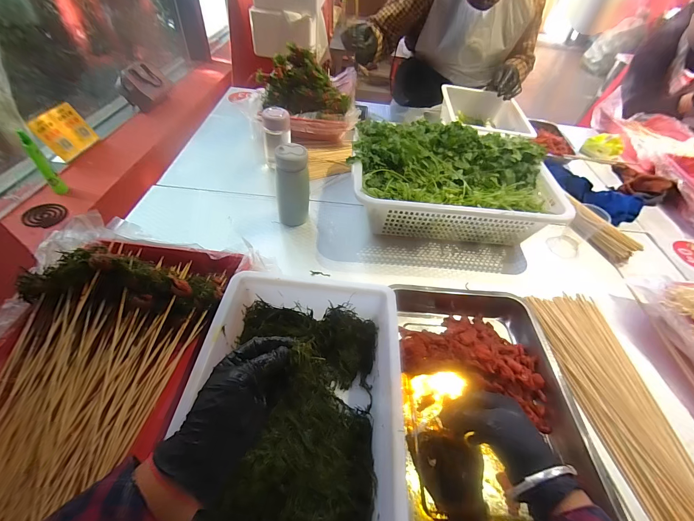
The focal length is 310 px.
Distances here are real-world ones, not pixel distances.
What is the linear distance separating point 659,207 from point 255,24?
1.629m

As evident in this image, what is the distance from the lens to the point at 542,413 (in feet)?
1.431

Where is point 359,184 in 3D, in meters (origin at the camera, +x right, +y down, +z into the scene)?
(0.023, -0.143, 0.576)

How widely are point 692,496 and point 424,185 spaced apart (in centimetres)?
59.7

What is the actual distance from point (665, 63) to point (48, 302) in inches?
73.45

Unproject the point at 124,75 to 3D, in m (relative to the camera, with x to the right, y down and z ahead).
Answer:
(-0.892, -0.739, 1.225)

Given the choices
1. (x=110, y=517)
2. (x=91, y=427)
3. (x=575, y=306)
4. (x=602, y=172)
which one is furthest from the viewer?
(x=602, y=172)

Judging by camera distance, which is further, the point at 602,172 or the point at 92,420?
the point at 602,172

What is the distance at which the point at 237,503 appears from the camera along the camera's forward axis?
324 mm

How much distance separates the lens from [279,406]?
407 mm

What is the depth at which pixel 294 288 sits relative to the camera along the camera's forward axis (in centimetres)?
47.1

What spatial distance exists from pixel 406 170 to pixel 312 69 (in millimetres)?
382

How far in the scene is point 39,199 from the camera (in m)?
0.946

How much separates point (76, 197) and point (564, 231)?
1.408 meters

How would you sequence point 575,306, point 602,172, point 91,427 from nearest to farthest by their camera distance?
point 91,427, point 575,306, point 602,172

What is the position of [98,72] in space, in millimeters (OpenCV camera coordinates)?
(-1081, -817, 1330)

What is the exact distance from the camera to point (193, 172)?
0.750 meters

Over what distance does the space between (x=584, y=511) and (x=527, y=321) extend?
290mm

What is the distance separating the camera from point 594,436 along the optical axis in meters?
0.434

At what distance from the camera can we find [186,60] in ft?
5.549

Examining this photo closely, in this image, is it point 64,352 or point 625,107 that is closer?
point 64,352

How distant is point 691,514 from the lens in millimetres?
365

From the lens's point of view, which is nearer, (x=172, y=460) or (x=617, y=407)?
(x=172, y=460)
